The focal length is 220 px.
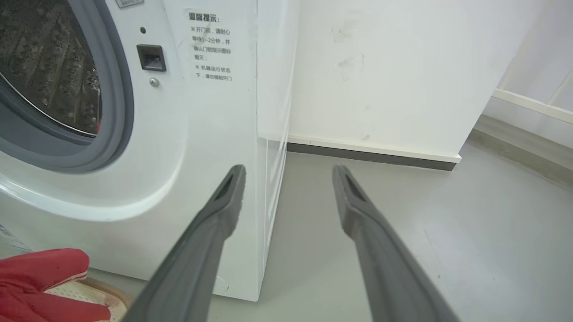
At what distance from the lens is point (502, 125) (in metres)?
1.165

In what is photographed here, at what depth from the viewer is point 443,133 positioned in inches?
30.86

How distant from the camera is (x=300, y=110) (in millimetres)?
821

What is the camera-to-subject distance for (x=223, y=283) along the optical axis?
1.336ft

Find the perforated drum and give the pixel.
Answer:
(44, 67)

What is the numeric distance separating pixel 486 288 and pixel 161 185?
756 mm

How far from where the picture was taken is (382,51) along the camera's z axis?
2.183 ft

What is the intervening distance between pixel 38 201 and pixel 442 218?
98.1 centimetres

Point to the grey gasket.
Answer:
[119,89]

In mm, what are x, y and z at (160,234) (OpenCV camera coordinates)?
(-191, 116, 332)

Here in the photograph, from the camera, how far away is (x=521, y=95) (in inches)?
42.57

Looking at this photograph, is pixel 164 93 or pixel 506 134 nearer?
pixel 164 93

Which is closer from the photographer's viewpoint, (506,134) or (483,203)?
(483,203)

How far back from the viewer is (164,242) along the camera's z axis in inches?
13.59

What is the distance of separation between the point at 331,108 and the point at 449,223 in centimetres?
53.2

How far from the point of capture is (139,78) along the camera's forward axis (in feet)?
0.684

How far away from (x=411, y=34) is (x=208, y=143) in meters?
0.693

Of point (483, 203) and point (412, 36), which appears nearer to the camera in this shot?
point (412, 36)

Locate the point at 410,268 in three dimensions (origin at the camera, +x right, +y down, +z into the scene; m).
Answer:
(0.036, 0.031, 0.062)
